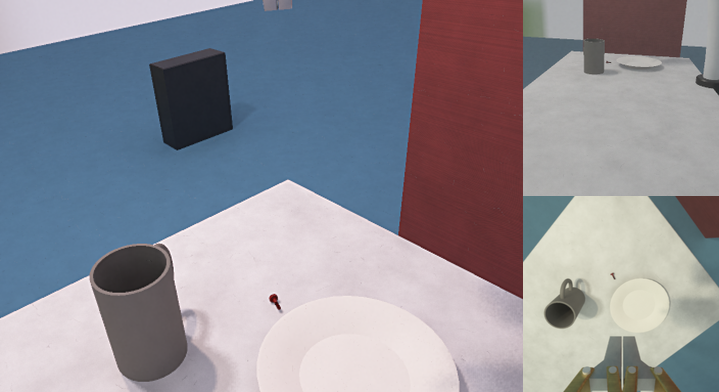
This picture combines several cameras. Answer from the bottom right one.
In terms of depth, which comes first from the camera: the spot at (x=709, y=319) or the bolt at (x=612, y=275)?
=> The bolt at (x=612, y=275) sits closer.
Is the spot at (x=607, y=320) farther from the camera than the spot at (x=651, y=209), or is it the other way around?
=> The spot at (x=607, y=320) is further.
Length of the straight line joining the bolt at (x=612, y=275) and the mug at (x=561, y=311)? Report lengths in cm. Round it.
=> Around 16 cm, point to point.
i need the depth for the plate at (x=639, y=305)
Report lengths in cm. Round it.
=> 42 cm.
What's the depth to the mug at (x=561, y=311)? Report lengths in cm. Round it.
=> Looks like 39 cm.
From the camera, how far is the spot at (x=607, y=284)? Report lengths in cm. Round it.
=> I'd say 40 cm.
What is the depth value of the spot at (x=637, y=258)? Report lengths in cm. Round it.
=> It's about 38 cm away.
